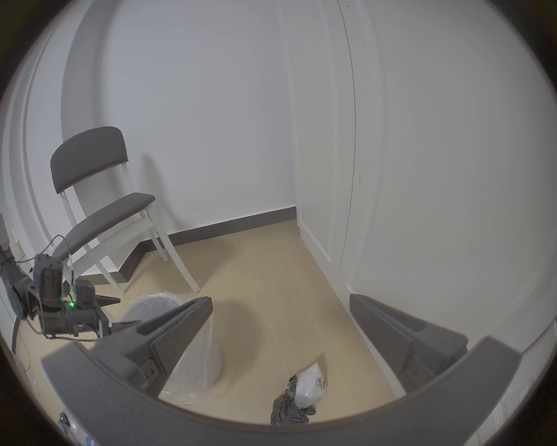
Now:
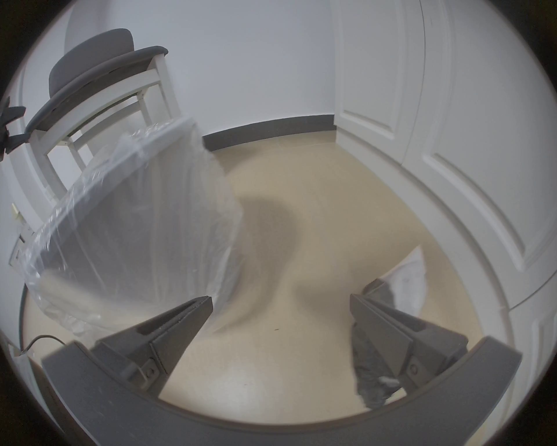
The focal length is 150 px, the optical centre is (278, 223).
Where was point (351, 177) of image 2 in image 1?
[303, 283]
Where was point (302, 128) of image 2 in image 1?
[274, 219]
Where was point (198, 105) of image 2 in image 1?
[186, 205]
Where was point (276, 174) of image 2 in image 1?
[247, 281]
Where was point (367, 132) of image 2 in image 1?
[316, 246]
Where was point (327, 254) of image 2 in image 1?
[273, 354]
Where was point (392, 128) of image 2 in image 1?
[329, 253]
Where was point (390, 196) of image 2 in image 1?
[332, 300]
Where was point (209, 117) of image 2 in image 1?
[196, 215]
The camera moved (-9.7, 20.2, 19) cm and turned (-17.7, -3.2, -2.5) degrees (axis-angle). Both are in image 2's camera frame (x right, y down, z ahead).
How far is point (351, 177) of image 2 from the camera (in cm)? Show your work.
Match in image 1: (303, 283)
Lens distortion: too large to triangulate
Depth ≈ 42.5 cm
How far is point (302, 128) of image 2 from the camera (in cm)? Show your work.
Match in image 1: (274, 219)
Lens distortion: too large to triangulate
Depth ≈ 73.3 cm
